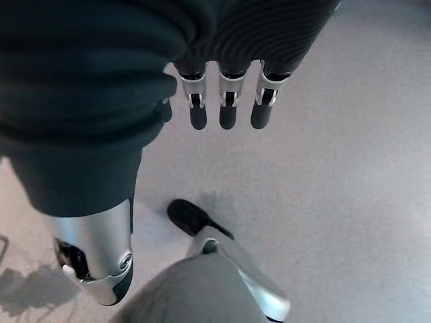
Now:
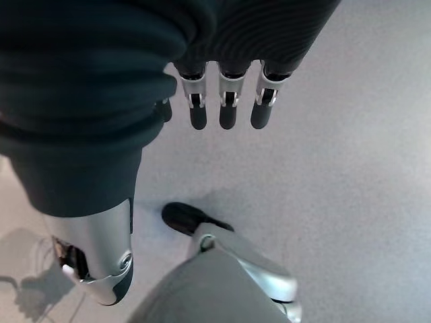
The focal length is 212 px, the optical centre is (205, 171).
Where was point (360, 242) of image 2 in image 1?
[355, 279]
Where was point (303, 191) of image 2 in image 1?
[310, 216]
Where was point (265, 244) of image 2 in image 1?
[261, 260]
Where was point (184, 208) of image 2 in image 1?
[189, 206]
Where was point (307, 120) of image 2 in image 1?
[329, 147]
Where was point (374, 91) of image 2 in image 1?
[400, 134]
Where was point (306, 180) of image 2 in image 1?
[315, 206]
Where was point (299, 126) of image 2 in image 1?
[319, 152]
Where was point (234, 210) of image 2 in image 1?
[238, 219]
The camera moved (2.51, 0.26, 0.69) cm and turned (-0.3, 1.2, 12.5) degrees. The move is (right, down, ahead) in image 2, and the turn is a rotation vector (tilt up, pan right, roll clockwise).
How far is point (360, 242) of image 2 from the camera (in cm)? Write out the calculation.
In image 1: (355, 279)
Lens distortion: small
Corrected for the turn = (355, 279) rotated by (0.3, -1.2, -12.5) degrees = (367, 242)
Disparity in x = 367 − 360 = 7 px, too small to triangulate
Depth ≈ 52.4 cm
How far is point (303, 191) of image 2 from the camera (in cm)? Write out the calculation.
In image 1: (310, 216)
Lens distortion: small
Corrected for the turn = (310, 216) rotated by (0.3, -1.2, -12.5) degrees = (311, 191)
Disparity in x = 311 − 303 = 8 px, too small to triangulate
Depth ≈ 55.1 cm
